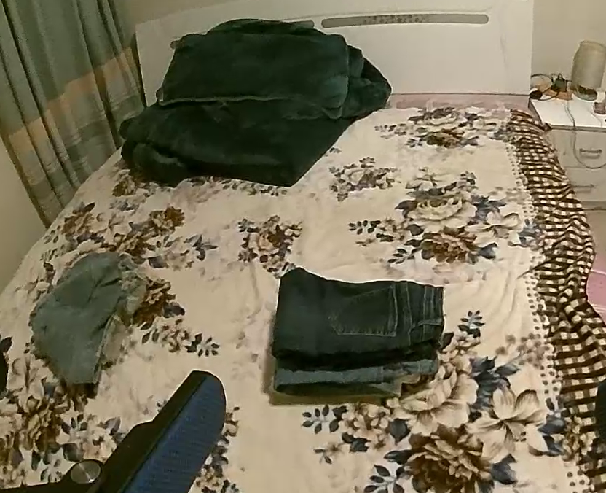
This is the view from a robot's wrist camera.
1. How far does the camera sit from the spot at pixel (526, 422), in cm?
68.5 centimeters.
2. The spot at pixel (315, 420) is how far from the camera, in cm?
79.5 centimeters.
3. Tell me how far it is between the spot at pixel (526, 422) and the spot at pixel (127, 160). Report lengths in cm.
163.1 centimeters.
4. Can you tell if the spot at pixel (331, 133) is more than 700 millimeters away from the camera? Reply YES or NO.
YES.
